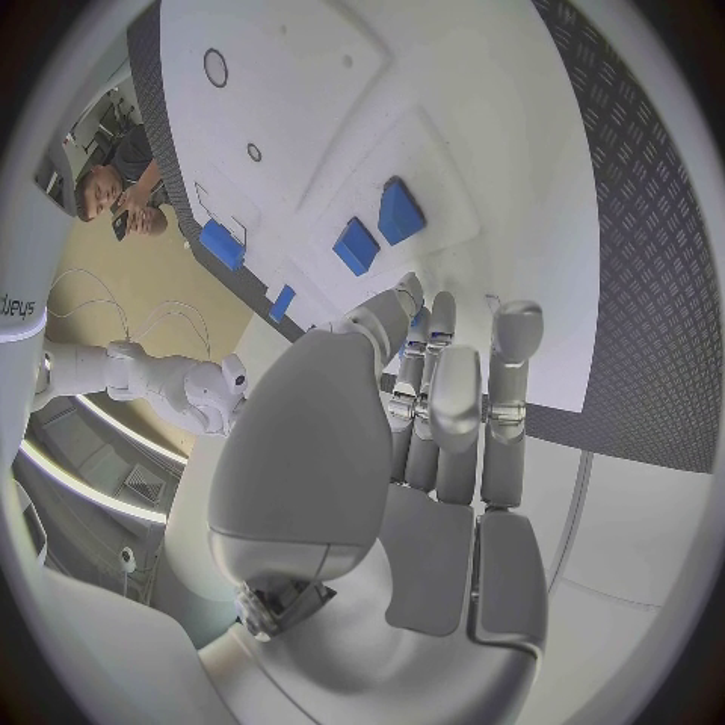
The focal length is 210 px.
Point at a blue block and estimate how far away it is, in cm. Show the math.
Location: (401, 218)
Opposite edges: (384, 193), (409, 236)
Apparent size = sqrt((409 - 384)^2 + (236 - 193)^2) = 50 px
Actual size: about 2.0 cm
Distance = focal length * actual size / apparent size = 210 * 2.0 / 50 = 8.4 cm
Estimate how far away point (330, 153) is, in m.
0.08
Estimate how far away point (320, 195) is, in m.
0.11
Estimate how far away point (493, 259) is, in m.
0.09
